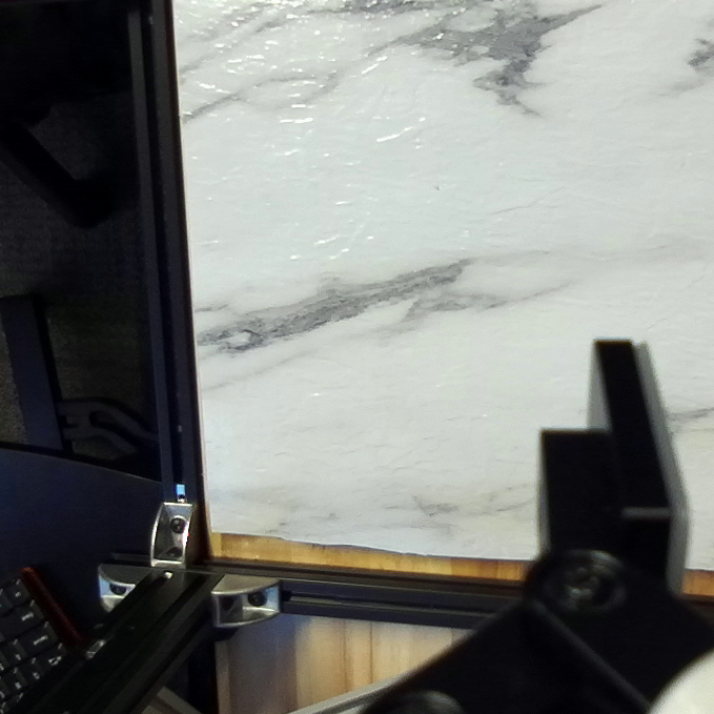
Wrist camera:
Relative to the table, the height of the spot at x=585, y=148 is 0.0 centimeters.
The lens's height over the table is 50.6 centimeters.
